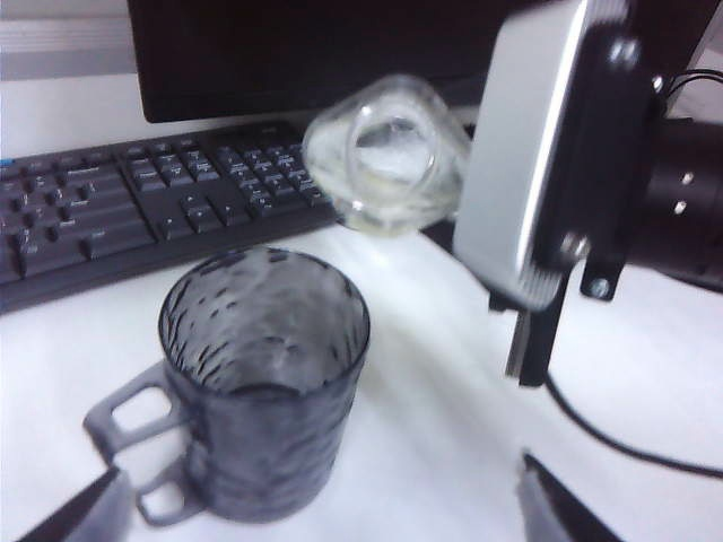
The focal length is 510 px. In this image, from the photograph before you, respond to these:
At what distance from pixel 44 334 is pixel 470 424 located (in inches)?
9.38

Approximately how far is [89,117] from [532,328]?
0.348 metres

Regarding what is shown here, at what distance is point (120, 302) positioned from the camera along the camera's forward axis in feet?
1.008

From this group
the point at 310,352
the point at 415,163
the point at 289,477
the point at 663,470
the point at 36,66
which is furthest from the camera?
the point at 36,66

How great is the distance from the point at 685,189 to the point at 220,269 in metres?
0.175

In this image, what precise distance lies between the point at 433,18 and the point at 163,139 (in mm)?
222

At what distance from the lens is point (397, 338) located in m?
0.319

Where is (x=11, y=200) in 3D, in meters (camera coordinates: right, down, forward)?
(-0.227, -0.045, 0.325)

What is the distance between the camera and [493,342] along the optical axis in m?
0.329

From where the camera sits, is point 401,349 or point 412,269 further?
point 412,269

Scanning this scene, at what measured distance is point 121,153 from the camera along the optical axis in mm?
380

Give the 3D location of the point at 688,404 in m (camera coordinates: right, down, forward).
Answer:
(0.194, 0.081, 0.316)

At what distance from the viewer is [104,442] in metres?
0.164

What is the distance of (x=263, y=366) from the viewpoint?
0.264m

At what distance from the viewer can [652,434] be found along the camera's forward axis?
0.295 metres

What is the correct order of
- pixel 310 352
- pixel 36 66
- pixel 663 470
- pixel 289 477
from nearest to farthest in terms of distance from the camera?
1. pixel 289 477
2. pixel 310 352
3. pixel 663 470
4. pixel 36 66

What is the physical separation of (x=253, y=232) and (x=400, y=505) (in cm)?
19.4

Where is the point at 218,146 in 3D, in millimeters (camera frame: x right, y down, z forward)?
(-121, -100, 406)

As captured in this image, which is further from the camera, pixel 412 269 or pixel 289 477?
pixel 412 269

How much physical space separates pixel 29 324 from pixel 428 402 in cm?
22.6

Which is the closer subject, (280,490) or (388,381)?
(280,490)

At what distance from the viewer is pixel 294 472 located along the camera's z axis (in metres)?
0.203

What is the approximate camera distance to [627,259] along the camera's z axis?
0.631 ft
